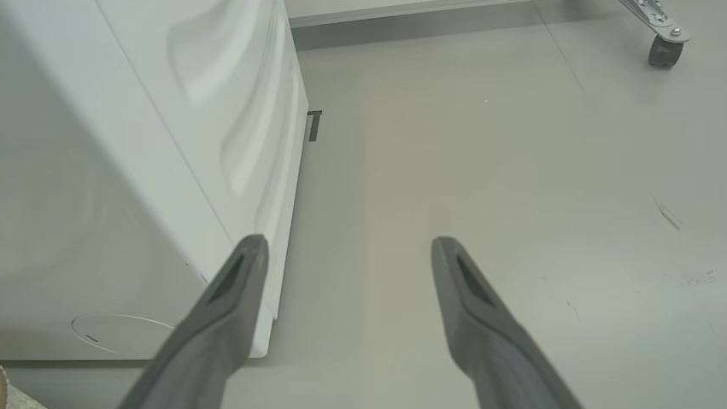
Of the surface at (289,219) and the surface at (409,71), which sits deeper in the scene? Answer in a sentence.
Checking the surface at (289,219) against the surface at (409,71), the farther from the camera turns out to be the surface at (409,71).
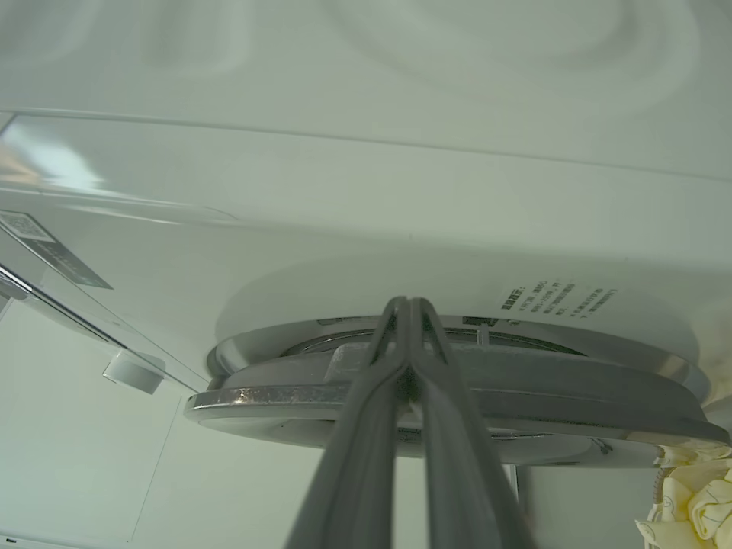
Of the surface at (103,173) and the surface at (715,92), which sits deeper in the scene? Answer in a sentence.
Checking the surface at (103,173) against the surface at (715,92), the farther from the camera turns out to be the surface at (715,92).
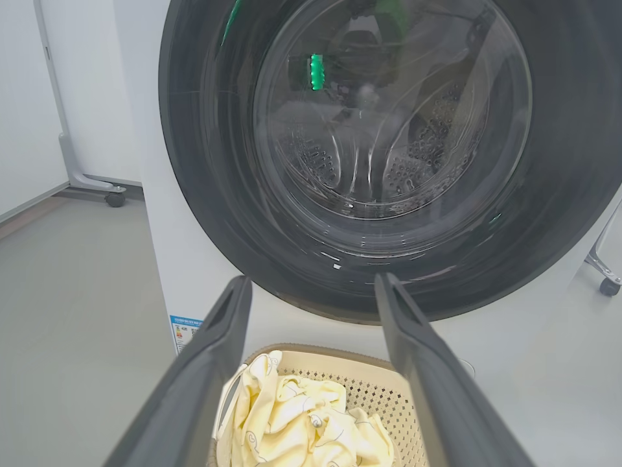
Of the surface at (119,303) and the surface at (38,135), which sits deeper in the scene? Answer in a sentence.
Checking the surface at (119,303) against the surface at (38,135), the farther from the camera turns out to be the surface at (38,135).
